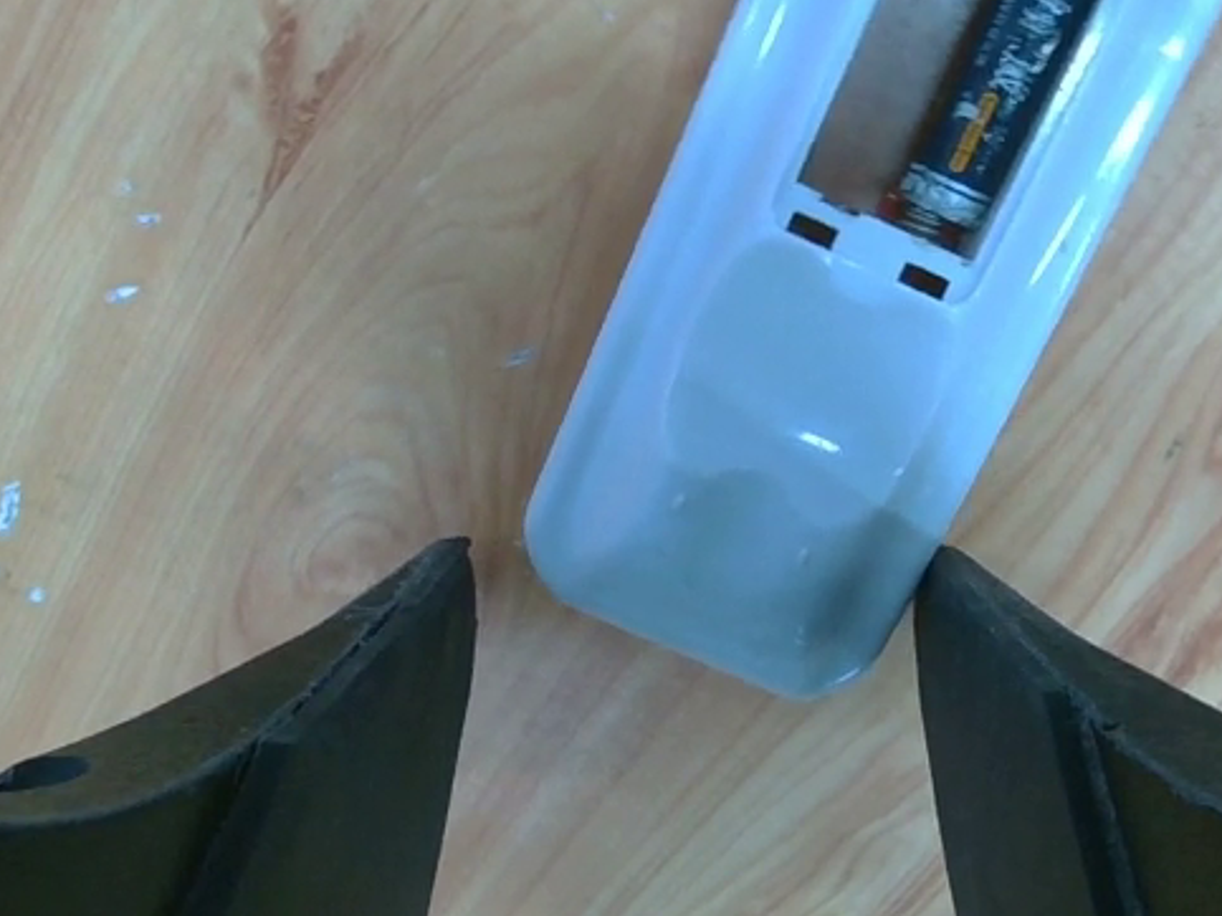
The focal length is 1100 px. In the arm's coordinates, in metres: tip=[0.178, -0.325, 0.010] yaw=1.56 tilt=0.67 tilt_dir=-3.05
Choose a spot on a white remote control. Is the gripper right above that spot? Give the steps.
White remote control: pixel (800, 502)
Spot straight below the gripper: (692, 563)
Gap right in the image ≈ 0.014 m
Gap up in the image ≈ 0.014 m
Image right, in the arm's axes = (cos(yaw), sin(yaw)) = (cos(1.56), sin(1.56)) = (0.011, 1.000)
Image up, in the arm's axes = (-sin(yaw), cos(yaw)) = (-1.000, 0.011)
Move = gap right · image right + gap up · image up = 0.014 · (0.011, 1.000) + 0.014 · (-1.000, 0.011) = (-0.014, 0.014) m
Target = tip + move = (0.178, -0.325) + (-0.014, 0.014) = (0.164, -0.311) m
Distance to move = √((-0.014)² + 0.014²) = 0.01980 m
Lined up (within 0.02 m)? 0.01980 < 0.02, so yes
